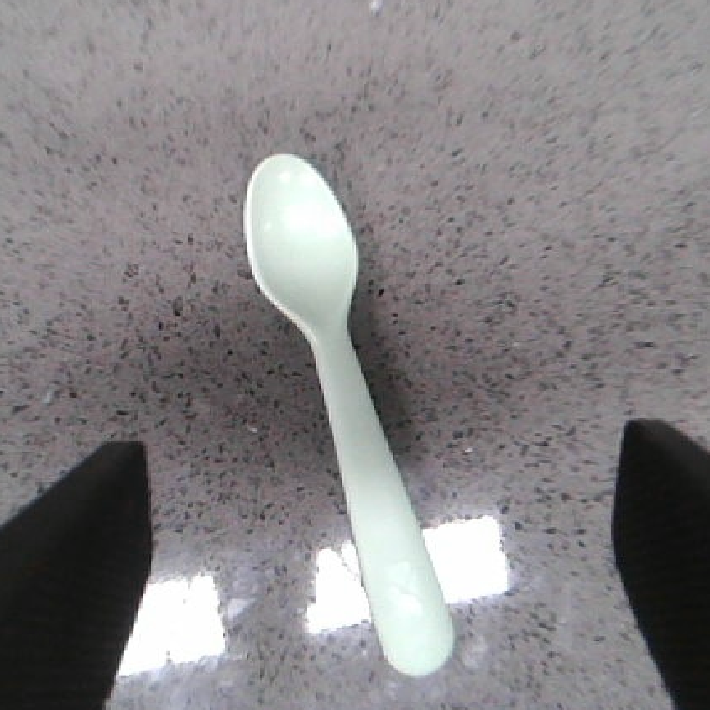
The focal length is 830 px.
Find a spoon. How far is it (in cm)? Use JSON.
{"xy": [299, 235], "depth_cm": 25.9}
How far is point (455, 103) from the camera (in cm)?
28.4
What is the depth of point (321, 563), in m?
0.255
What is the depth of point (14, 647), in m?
0.078
